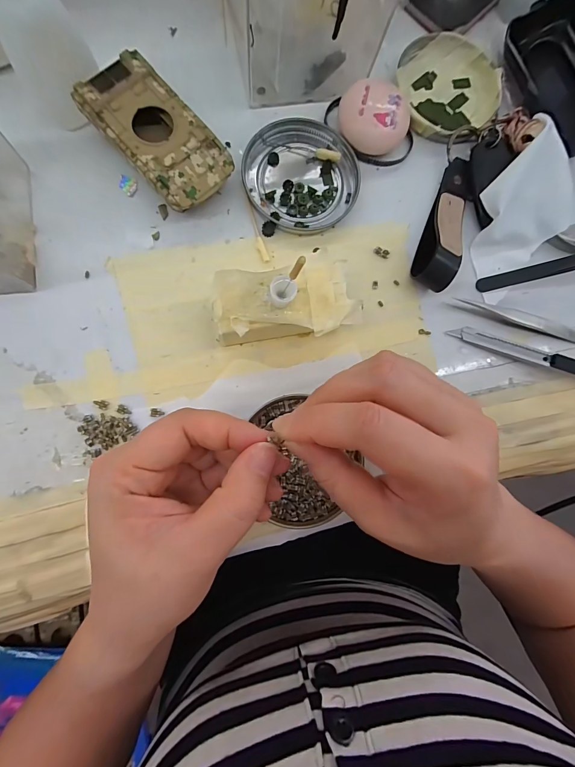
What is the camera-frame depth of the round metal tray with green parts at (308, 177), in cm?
23.6
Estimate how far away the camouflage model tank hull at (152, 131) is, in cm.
21.9
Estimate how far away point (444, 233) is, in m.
0.222
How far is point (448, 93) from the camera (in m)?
0.245
